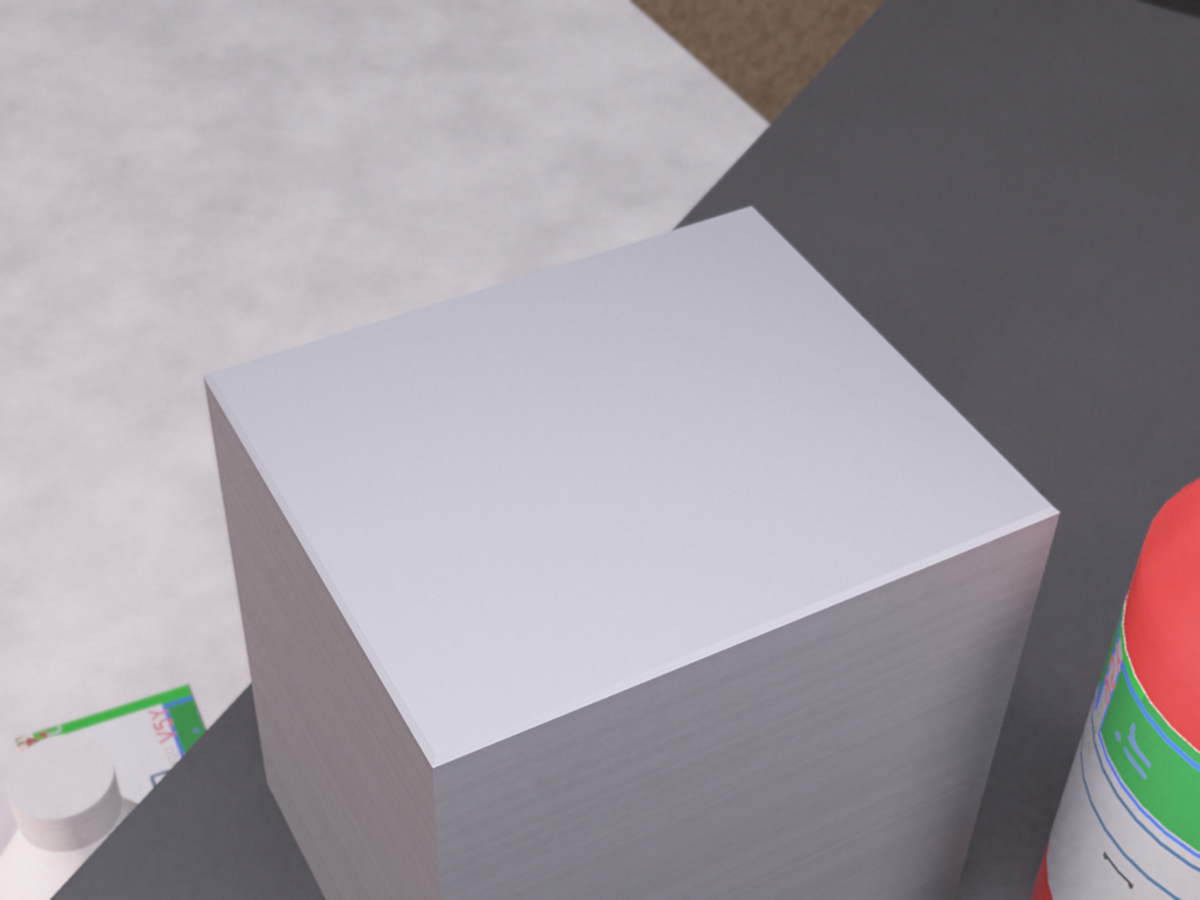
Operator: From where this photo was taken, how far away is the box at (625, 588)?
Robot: 227 millimetres
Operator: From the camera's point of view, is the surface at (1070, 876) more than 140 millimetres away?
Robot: yes
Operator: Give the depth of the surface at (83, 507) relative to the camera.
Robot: 1052 millimetres
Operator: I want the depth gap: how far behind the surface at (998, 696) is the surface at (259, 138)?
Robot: 1060 millimetres
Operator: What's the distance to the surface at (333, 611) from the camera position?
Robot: 228 millimetres
